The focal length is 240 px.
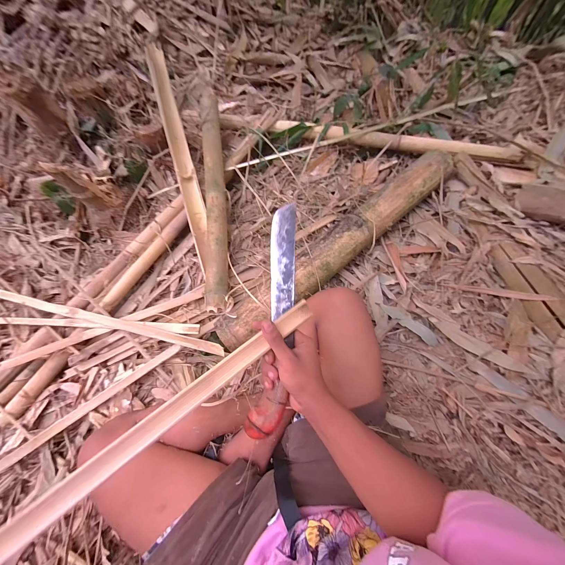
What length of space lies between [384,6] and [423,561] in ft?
6.006

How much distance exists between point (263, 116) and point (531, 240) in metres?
0.948

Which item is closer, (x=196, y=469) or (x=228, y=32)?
(x=196, y=469)

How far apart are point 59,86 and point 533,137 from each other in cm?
174.9

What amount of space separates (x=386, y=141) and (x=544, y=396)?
80.7 cm

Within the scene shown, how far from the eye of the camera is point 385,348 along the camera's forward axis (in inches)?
24.79

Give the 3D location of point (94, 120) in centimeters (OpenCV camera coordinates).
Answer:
(-70.9, -61.2, 91.0)

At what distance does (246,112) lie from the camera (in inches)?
38.69

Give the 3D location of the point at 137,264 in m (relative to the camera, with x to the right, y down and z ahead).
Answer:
(-0.466, -0.056, 0.776)

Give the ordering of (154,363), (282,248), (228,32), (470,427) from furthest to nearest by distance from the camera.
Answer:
(228,32) → (154,363) → (470,427) → (282,248)

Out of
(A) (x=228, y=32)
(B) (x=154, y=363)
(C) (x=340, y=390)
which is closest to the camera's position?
(C) (x=340, y=390)

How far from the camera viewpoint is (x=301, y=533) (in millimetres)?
309

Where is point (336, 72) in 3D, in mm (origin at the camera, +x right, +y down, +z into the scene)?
(263, -1028, 1178)

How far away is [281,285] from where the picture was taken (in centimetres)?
37.6

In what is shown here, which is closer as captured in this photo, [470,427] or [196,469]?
[196,469]

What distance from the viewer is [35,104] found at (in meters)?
0.757

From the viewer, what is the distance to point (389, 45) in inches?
44.54

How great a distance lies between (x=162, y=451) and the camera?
0.453m

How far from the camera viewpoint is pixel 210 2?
1.035m

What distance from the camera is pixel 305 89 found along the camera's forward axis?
1059 millimetres

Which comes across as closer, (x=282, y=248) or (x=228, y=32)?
(x=282, y=248)

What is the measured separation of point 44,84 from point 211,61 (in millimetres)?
654

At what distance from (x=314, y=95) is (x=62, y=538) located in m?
1.589
